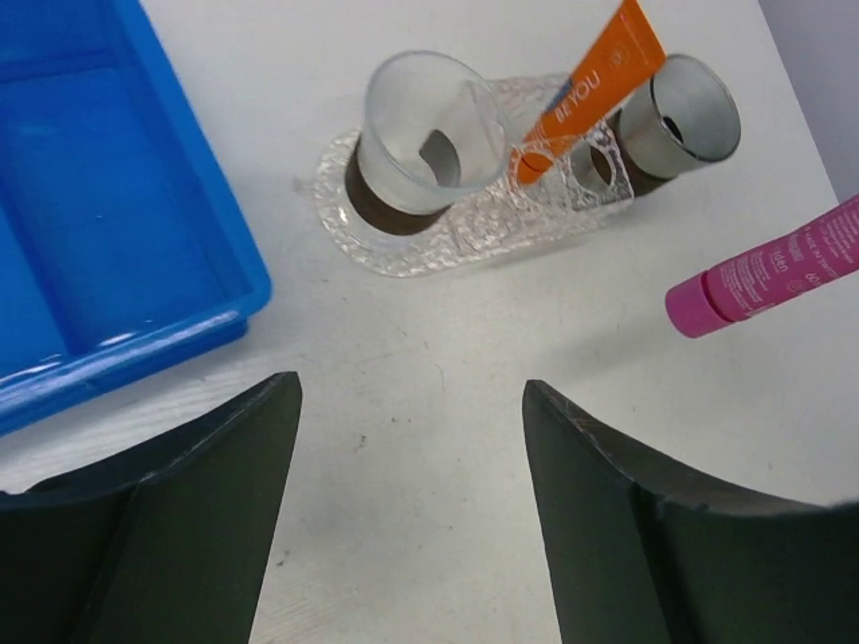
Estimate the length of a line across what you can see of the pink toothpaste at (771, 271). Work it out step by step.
True size ≈ 2.6 cm
Opposite edges: (759, 247), (786, 301)
Apparent size = √((786 - 759)² + (301 - 247)²) = 60 px
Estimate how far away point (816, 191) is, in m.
0.599
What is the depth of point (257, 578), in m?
0.117
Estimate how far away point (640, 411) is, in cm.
42.8
